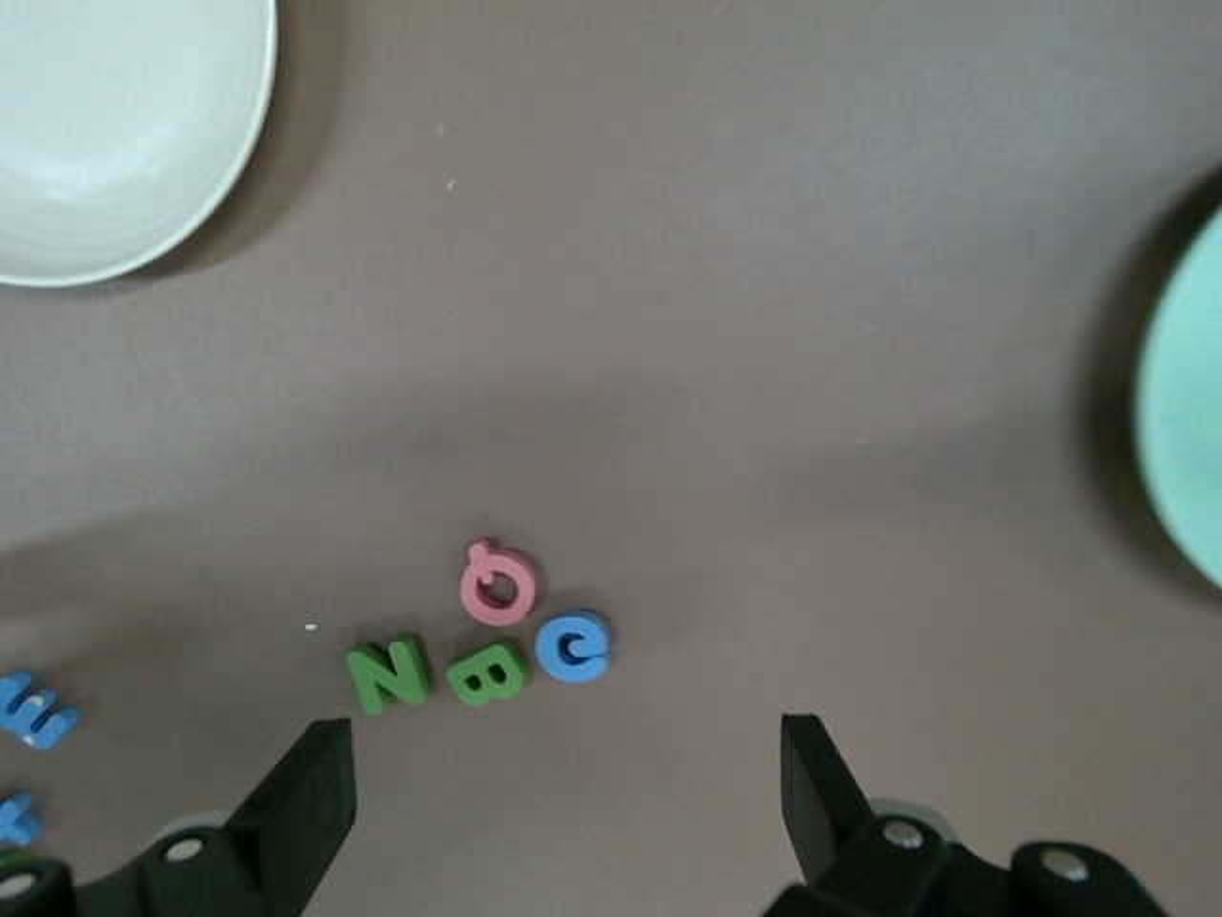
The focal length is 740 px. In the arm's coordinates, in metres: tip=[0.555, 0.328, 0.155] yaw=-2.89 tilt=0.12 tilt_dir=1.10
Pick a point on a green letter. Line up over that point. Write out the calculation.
Green letter: at (396, 673)
Going straight down, the gripper lands at: (614, 527)
Error right in the image: about -0.099 m
Error up in the image: about -0.067 m
Image right, in the arm's axes = (cos(yaw), sin(yaw)) = (cos(-2.89), sin(-2.89)) = (-0.969, -0.249)
Image up, in the arm's axes = (-sin(yaw), cos(yaw)) = (0.249, -0.969)
Move = error right * image right + error up * image up = -0.099 * (-0.969, -0.249) + (-0.067) * (0.249, -0.969) = (0.079, 0.090) m
New position = tip + move = (0.555, 0.328) + (0.079, 0.090) = (0.634, 0.418) m
Distance to move = sqrt(0.079^2 + 0.090^2) = 0.120 m
Lined up before the move (within 0.02 m)? 0.120 >= 0.02, so no
